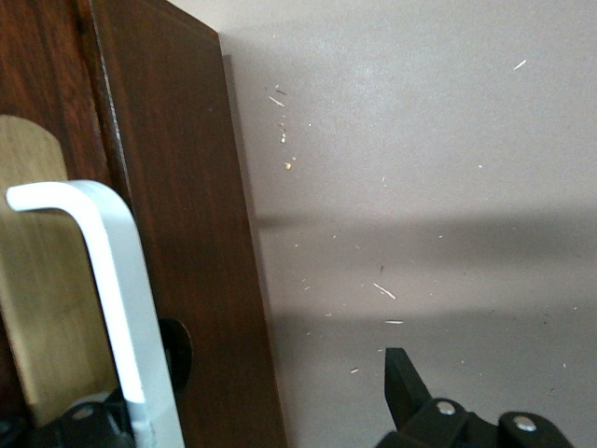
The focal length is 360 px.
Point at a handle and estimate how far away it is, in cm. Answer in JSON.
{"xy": [100, 212], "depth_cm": 10.1}
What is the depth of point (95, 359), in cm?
12.5
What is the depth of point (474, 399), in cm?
23.4
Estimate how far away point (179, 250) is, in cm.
17.1
